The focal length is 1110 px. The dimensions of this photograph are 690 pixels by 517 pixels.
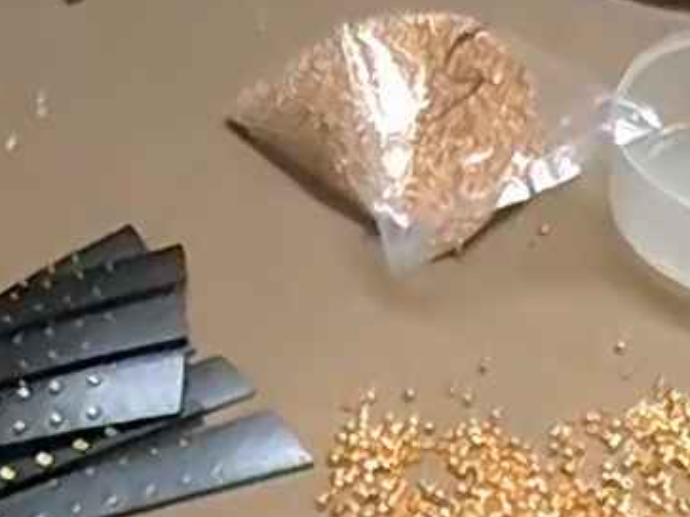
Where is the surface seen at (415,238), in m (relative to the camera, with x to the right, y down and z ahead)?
(0.031, -0.009, 0.488)

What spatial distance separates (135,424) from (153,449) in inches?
0.49

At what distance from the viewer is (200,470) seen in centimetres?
42.0

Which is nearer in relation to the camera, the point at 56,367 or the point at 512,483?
the point at 512,483

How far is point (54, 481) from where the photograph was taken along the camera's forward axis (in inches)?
16.52

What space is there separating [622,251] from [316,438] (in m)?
0.162

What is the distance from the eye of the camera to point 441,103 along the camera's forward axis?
1.718 ft

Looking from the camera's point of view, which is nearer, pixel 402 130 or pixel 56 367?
pixel 56 367

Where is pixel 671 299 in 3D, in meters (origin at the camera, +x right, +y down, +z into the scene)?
(0.141, 0.017, 0.465)

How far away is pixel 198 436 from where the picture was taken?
0.432 metres

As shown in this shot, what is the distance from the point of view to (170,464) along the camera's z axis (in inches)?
16.62

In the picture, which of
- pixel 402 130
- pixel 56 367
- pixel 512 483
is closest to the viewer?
pixel 512 483

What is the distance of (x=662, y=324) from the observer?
45.6 cm

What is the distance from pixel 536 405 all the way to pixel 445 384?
38 mm

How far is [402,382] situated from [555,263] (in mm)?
96

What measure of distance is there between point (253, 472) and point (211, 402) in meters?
0.037

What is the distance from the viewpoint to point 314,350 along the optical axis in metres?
0.461

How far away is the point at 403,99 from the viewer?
1.722ft

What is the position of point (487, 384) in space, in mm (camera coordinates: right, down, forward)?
(57, 51, 441)

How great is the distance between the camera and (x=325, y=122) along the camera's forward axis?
0.515 meters

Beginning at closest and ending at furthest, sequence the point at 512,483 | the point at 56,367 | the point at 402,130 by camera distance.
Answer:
the point at 512,483 → the point at 56,367 → the point at 402,130

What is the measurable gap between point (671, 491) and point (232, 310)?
196 mm
